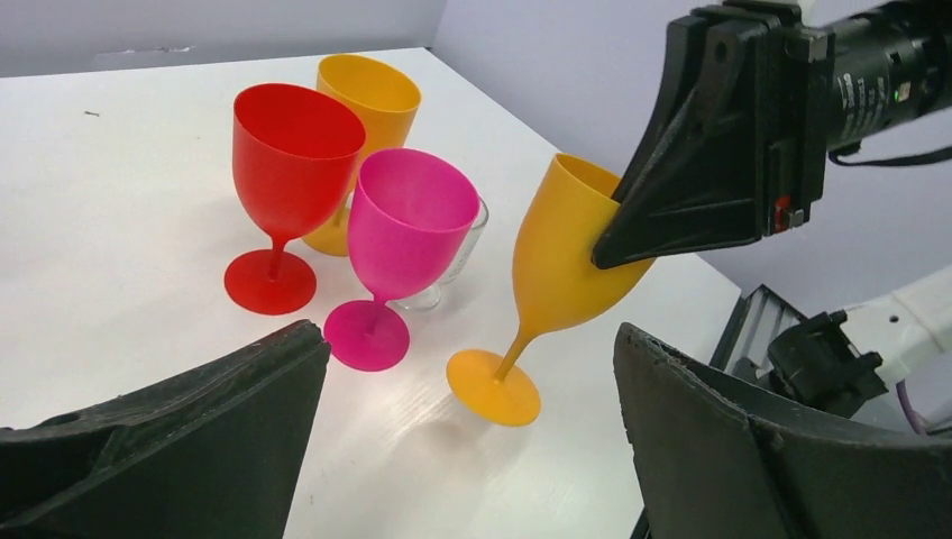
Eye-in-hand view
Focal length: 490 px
**Sweeping your eyes across the image from left to right, which do you reach first, the pink cup or the yellow goblet at column 566, row 291? Return JSON.**
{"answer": "the pink cup"}

**To centre the red goblet at column 299, row 139 in view, should the wrist camera pan left or right? Return JSON.**
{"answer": "left"}

**If the photo were rotated 180 degrees, would the yellow goblet at column 566, row 291 be to the right or left of the pink cup? Return JSON.**
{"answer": "left"}

**Compared with the pink cup, does the yellow goblet at column 566, row 291 have more room between it and the photo's top edge? Return JSON.**
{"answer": "yes"}

